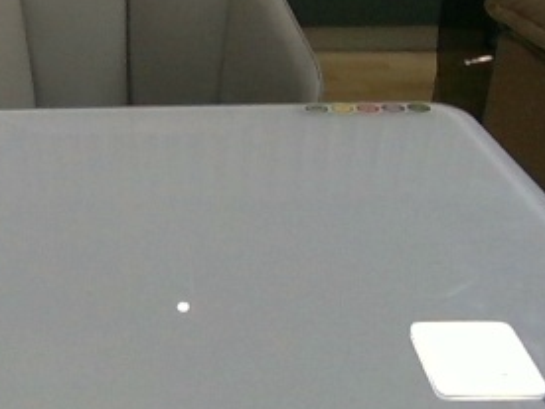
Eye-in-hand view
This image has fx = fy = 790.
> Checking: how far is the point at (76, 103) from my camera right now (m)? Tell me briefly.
The depth of the point at (76, 103) is 0.997 m.
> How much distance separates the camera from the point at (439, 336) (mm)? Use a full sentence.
Measured from the camera, the point at (439, 336) is 555 mm away.
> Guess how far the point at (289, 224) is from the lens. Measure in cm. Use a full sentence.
The point at (289, 224) appears at a camera distance of 67.7 cm.
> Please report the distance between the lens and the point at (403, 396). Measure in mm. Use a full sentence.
The point at (403, 396) has a depth from the camera of 498 mm.
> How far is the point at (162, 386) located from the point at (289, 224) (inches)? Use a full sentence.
The vector from the point at (162, 386) to the point at (289, 224) has a length of 9.0 in.
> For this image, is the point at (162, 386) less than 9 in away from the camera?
no
